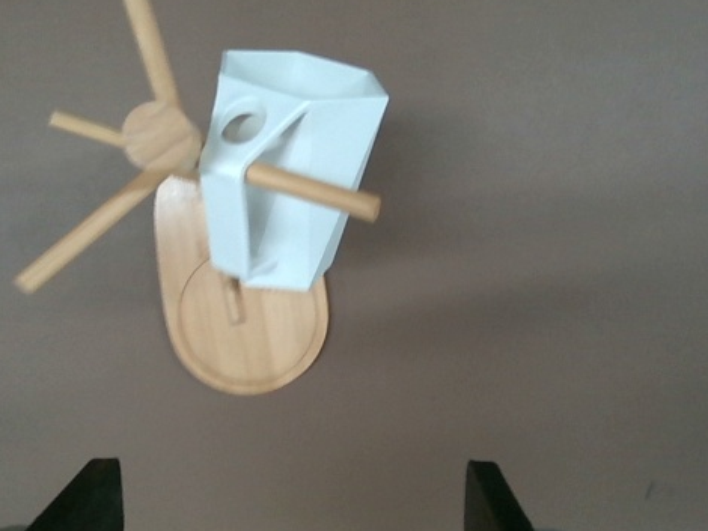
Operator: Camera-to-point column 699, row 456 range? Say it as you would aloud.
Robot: Five hundred seventy-four millimetres
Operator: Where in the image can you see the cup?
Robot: column 302, row 110
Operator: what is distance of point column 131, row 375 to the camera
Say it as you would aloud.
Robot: Five hundred millimetres
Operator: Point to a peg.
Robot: column 323, row 191
